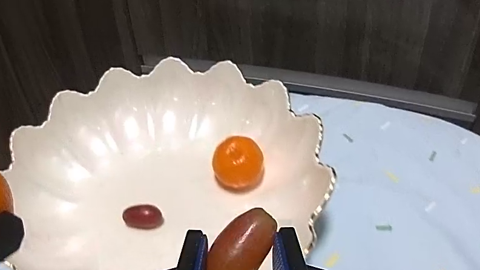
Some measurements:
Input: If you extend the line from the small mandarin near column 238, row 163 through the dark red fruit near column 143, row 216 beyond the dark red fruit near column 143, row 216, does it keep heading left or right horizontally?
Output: left
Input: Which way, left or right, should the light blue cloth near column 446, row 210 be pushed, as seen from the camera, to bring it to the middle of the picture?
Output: left
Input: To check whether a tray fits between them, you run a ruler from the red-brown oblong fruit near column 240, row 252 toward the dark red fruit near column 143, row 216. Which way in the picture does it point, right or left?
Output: left
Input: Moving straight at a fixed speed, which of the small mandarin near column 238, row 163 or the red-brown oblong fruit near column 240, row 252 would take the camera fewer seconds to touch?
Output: the red-brown oblong fruit
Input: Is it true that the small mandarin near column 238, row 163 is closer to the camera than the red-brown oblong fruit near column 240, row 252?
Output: no
